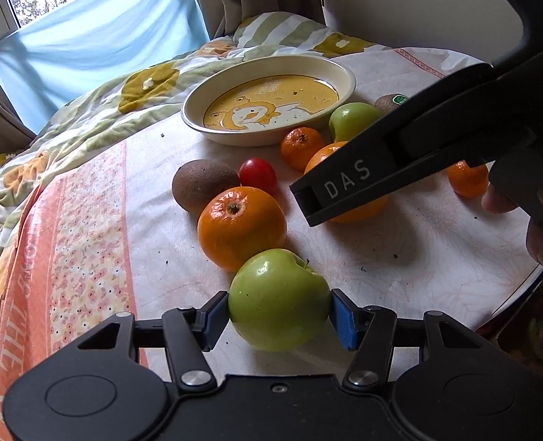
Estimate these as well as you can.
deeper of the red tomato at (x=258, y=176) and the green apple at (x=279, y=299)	red tomato
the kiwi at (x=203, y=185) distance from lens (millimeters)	213
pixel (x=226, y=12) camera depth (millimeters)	1027
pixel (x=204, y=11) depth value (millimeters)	1066
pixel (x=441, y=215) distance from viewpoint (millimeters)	194
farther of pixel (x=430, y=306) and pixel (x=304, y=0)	pixel (x=304, y=0)
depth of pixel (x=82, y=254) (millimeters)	240
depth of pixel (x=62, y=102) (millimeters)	1161
